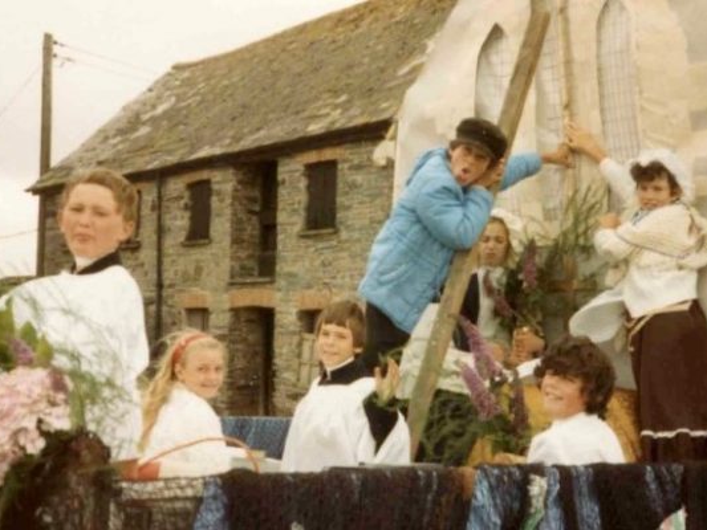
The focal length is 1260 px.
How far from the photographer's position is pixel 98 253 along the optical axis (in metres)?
3.23

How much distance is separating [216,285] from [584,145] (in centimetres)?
1424

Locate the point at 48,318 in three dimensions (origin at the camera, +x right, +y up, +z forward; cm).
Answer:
(-71, -13, 293)

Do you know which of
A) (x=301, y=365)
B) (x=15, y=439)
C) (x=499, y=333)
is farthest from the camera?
(x=301, y=365)

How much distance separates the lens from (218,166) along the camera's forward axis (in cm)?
1893

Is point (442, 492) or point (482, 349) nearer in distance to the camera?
point (442, 492)

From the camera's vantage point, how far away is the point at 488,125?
437cm

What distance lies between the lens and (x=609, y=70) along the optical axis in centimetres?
524

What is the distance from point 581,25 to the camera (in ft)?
17.6

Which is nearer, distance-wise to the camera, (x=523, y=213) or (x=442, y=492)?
(x=442, y=492)

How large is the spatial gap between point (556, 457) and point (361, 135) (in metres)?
12.5

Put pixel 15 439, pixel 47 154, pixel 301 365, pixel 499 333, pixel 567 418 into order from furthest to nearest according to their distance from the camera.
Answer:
1. pixel 47 154
2. pixel 301 365
3. pixel 499 333
4. pixel 567 418
5. pixel 15 439

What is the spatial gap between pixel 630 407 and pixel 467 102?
5.40ft

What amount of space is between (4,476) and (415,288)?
2376 mm

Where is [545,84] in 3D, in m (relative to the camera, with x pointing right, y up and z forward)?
(0.84, 0.79, 5.51)

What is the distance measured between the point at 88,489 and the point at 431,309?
2407 millimetres

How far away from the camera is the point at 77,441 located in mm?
2447

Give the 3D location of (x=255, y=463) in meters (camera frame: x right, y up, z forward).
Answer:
(-0.25, -0.50, 3.14)

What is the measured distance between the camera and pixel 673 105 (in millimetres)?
4841

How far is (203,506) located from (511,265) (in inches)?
118

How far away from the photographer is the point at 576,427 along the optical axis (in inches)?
152

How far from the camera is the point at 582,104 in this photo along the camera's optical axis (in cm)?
532

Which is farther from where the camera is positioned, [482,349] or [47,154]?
[47,154]
